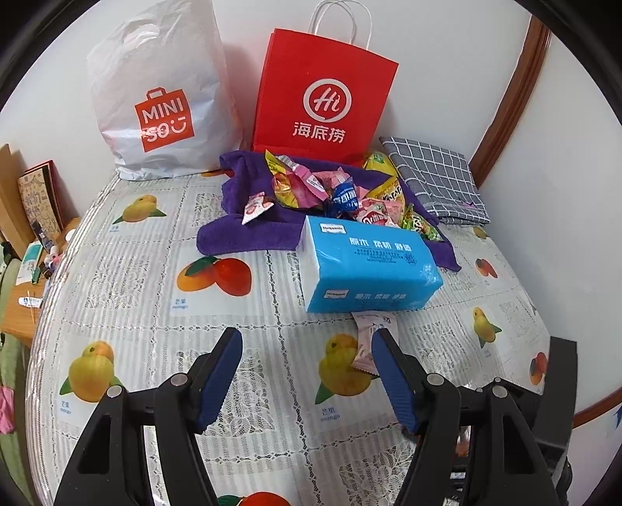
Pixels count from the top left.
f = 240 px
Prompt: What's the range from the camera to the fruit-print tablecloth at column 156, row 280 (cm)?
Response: about 21.8 cm

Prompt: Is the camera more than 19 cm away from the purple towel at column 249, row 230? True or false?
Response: true

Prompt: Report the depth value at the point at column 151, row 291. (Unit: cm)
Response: about 20.9 cm

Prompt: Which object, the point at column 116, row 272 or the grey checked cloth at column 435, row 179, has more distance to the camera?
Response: the grey checked cloth at column 435, row 179

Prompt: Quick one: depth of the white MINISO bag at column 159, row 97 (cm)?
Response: about 23.0 cm

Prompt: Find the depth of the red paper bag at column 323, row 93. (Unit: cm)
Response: about 31.8 cm

